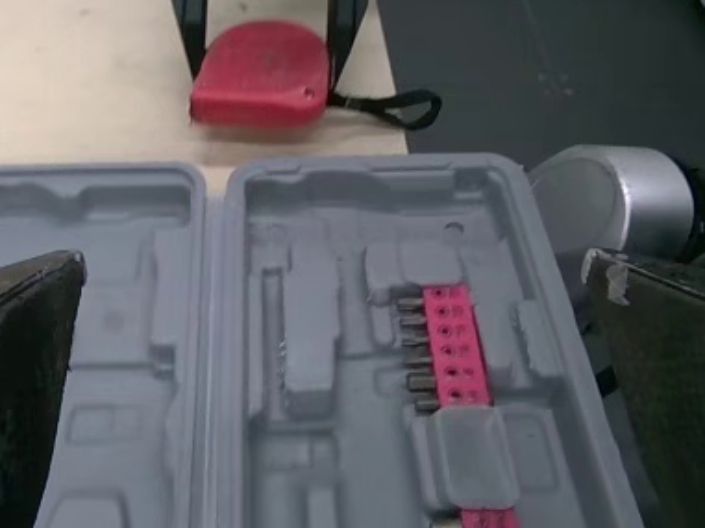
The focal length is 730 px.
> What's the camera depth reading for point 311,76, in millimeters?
307
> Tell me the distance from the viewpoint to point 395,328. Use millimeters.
263
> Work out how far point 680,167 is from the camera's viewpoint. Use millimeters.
402
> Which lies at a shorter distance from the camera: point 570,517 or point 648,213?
point 570,517
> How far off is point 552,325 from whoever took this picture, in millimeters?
256
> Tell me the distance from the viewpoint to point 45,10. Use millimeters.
383
